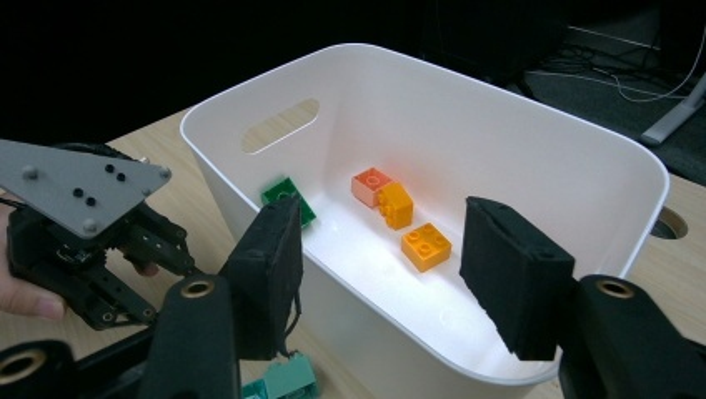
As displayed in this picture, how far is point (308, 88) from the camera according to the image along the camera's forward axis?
314mm

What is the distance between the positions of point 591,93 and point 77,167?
203.1 centimetres

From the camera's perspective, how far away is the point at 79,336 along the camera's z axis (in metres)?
0.291

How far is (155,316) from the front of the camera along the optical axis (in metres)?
0.236

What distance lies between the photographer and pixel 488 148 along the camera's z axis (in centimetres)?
28.1

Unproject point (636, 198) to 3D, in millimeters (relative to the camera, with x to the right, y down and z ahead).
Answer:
(159, 0, 201)

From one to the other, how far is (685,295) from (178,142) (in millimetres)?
555

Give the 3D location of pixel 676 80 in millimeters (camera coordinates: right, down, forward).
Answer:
(1559, -569, 1729)

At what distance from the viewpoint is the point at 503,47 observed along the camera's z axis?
1579 millimetres

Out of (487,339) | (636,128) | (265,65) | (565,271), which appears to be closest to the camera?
(565,271)

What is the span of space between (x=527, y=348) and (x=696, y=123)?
2.035 metres

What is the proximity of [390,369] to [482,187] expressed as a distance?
18.5cm

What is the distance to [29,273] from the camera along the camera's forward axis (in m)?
0.206

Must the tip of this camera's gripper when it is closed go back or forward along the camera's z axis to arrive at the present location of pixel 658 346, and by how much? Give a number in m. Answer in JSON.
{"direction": "back", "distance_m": 0.060}

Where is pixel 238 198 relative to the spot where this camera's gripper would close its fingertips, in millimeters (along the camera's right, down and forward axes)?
(-68, -7, 78)

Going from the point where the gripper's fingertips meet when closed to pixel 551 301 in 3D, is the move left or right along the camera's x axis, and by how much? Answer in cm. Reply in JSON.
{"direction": "right", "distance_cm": 3.1}

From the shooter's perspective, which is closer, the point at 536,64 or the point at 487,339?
the point at 487,339

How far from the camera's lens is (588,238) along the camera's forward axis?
241mm

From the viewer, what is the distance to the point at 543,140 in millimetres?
245

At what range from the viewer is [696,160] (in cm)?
135.1

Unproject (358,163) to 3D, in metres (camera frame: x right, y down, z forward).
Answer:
(0.007, -0.037, 0.385)

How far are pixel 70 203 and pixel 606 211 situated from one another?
308 mm

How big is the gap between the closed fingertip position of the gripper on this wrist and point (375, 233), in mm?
239

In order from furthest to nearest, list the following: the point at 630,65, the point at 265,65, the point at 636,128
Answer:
1. the point at 630,65
2. the point at 636,128
3. the point at 265,65

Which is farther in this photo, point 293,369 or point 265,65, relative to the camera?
point 265,65

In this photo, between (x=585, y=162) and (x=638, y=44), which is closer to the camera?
(x=585, y=162)

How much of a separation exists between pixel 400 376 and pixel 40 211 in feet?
0.641
